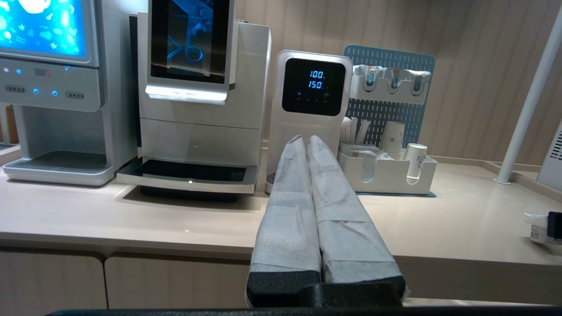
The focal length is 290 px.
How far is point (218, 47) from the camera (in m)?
0.557
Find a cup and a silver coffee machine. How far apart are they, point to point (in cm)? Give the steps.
Cup: pixel (416, 150), depth ≈ 80.5 cm
Silver coffee machine: pixel (203, 51), depth ≈ 55.8 cm
Difference in the image plane ≈ 55.9 cm
Depth difference = 80.5 − 55.8 = 24.7 cm
Distance = √(difference in the image plane² + depth difference²) = √(55.9² + 24.7²) = 61.1 cm
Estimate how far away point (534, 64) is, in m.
1.130
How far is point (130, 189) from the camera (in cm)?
67.6
